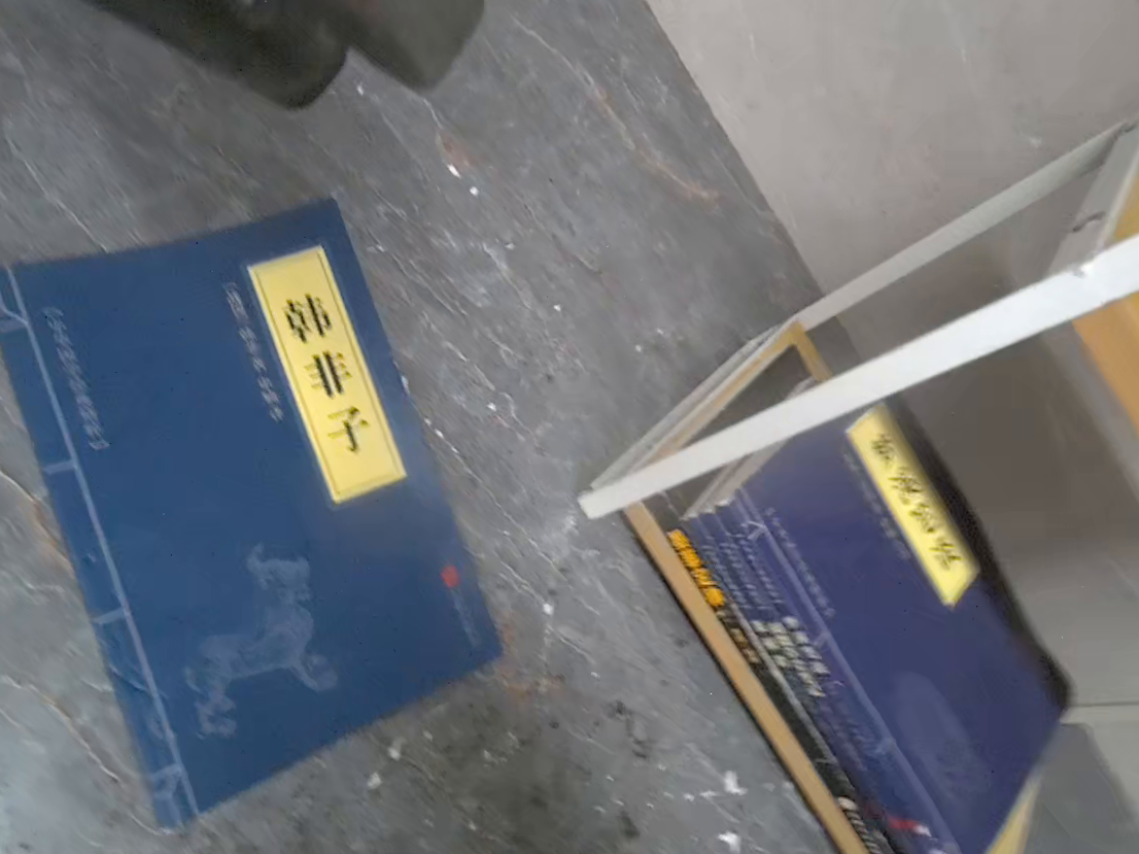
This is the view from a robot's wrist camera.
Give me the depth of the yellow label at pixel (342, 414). 27.2 centimeters
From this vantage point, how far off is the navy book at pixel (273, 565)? 25.0 centimeters
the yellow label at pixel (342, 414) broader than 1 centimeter Yes
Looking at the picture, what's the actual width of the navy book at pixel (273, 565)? 12.8 centimeters
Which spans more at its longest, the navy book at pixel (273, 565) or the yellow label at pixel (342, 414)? The navy book
